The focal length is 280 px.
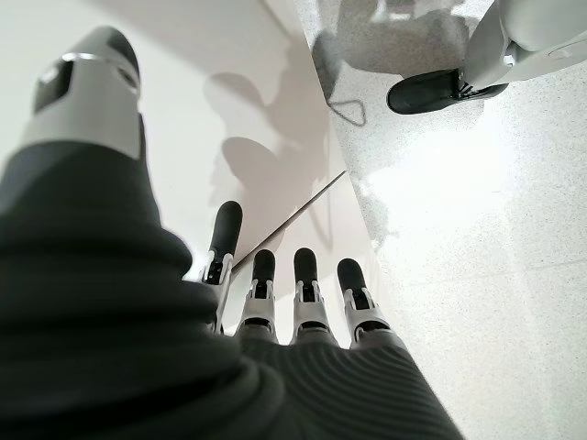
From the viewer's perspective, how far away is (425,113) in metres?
0.546

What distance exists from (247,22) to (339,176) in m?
0.278

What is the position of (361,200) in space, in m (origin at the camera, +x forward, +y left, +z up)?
(0.612, -0.188, 0.007)

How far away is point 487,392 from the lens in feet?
1.983

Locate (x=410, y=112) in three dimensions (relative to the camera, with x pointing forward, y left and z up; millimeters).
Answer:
(550, -259, 173)

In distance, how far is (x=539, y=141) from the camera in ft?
1.637

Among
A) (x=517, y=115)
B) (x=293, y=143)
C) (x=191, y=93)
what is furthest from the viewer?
(x=517, y=115)

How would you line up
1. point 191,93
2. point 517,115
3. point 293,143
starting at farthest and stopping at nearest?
point 517,115, point 293,143, point 191,93

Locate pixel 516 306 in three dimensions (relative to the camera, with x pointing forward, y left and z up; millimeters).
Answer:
(560, -463, -197)

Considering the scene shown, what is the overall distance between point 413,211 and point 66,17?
0.603 metres

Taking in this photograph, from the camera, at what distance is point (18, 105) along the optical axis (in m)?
0.086

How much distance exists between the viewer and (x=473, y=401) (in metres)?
0.617

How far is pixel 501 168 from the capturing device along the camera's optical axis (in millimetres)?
525

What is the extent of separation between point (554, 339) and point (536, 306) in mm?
72

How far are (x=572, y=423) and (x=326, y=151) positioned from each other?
0.727m

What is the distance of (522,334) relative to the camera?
1.856 ft

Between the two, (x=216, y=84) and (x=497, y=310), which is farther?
(x=497, y=310)

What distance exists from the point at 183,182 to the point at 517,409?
0.822 meters

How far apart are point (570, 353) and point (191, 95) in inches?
31.09

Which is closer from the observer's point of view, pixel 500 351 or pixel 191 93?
pixel 191 93

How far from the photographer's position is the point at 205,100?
0.179 meters

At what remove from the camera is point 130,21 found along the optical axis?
138mm

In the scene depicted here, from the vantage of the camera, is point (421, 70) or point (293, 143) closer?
point (293, 143)
